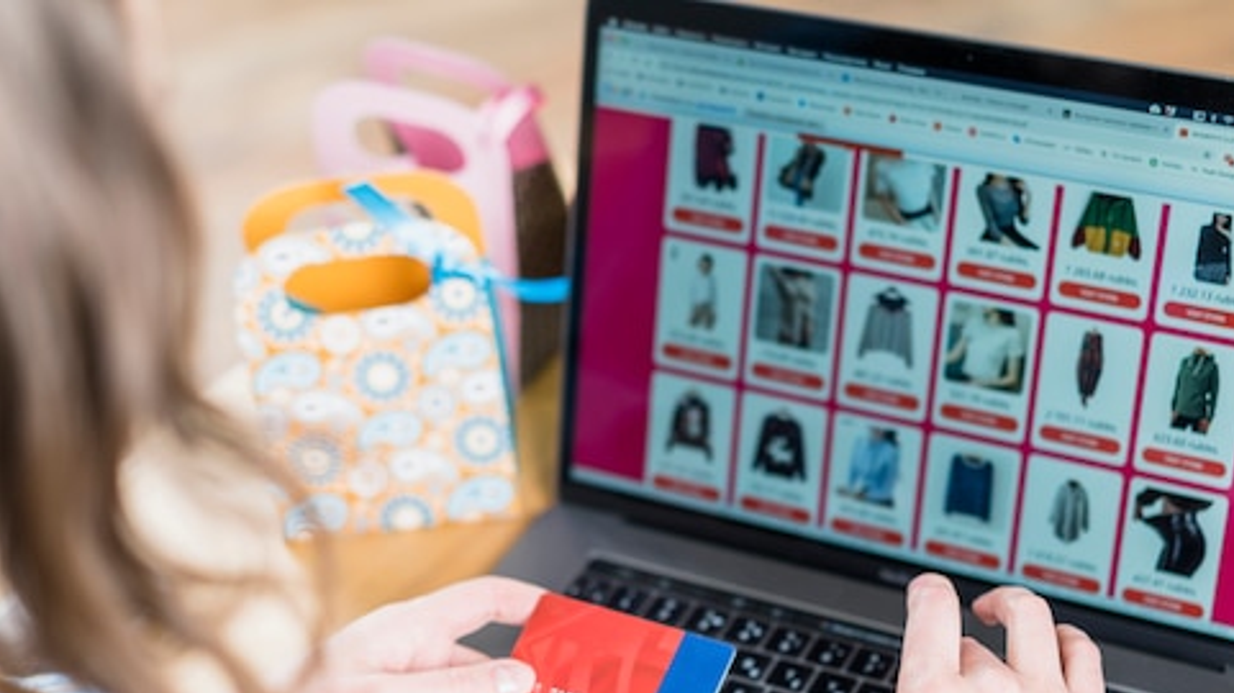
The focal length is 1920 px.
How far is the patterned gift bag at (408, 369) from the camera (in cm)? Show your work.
Edge pixels: (383, 173), (383, 531)
Actual size ≈ 21.7 cm
Size in pixels = 531 - 173 = 358 px
Depth = focal length × actual size / size in pixels = 1920 × 21.7 / 358 = 116.4 cm
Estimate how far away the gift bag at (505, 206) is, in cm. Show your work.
Edge pixels: (321, 91), (558, 350)
Actual size ≈ 22.9 cm
Size in pixels = √((558 - 321)² + (350 - 91)²) = 351 px
Depth = focal length × actual size / size in pixels = 1920 × 22.9 / 351 = 125.3 cm
